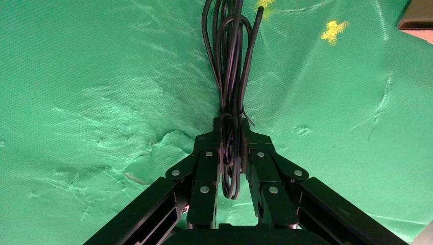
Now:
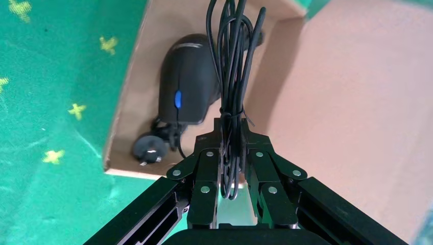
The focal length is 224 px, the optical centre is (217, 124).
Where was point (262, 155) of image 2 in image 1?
on the gripper
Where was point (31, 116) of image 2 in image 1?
out of view
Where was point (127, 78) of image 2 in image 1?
out of view
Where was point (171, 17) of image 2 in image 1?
out of view
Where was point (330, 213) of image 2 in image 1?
on the gripper
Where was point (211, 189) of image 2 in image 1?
on the gripper
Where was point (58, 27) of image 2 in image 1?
out of view
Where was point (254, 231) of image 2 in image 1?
on the gripper
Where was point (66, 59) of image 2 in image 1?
out of view
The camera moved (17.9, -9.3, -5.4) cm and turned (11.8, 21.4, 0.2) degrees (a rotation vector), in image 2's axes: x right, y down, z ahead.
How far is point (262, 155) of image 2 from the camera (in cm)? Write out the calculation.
In image 1: it moves with the camera, so can't triangulate
Depth by eye ~ 11.2 cm
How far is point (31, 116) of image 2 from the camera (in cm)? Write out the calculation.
In image 1: out of view, so can't triangulate
Depth by eye ~ 21.1 cm
